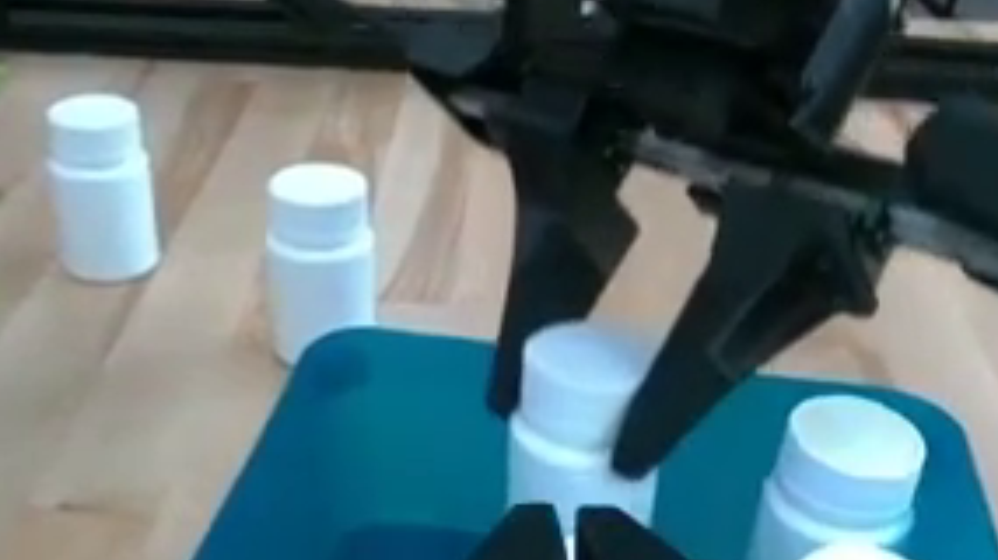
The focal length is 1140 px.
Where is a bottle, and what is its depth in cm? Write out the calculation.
Position in the image: (316, 197)
Endpoints: (267, 264), (372, 264)
Apparent size = 372 - 267 = 105 px
True size ≈ 3.8 cm
Distance = focal length × true size / apparent size = 1140 × 3.8 / 105 = 41.3 cm
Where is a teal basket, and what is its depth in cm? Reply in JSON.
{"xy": [355, 519], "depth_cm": 36.2}
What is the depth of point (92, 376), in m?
0.43
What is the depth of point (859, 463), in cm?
25.9
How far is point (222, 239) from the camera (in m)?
0.52
